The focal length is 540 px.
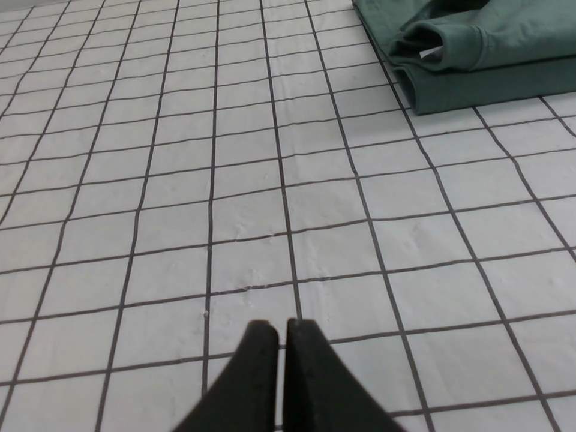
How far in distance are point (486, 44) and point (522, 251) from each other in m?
0.149

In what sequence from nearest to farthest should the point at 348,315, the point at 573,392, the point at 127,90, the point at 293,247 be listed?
the point at 573,392, the point at 348,315, the point at 293,247, the point at 127,90

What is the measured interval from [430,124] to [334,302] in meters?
0.175

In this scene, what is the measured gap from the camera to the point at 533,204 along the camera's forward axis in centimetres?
31.6

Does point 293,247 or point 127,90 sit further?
point 127,90

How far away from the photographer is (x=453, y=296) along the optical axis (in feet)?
0.896

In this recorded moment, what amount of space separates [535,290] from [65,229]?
10.78 inches

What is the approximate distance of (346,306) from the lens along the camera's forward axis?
0.899 ft

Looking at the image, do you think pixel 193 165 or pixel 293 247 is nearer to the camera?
pixel 293 247

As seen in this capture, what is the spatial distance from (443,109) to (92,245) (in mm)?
259

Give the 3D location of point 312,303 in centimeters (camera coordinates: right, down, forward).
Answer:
(1.2, 4.5, 27.8)

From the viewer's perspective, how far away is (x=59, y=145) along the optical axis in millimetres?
420

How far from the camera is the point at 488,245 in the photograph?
29.6 centimetres

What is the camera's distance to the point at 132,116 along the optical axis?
17.48 inches

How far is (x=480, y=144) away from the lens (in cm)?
36.6

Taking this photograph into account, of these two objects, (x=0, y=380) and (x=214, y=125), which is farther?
(x=214, y=125)

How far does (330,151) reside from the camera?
37.7 cm

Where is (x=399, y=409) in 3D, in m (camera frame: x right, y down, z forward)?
(0.047, 0.082, 0.231)

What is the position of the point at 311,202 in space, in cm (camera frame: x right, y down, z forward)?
(1.4, -0.8, 33.8)

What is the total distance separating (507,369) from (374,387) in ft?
0.192

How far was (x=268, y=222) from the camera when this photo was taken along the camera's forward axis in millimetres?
329

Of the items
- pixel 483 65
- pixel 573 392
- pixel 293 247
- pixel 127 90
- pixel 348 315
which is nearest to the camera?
pixel 573 392

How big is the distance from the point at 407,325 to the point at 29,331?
19.5 cm
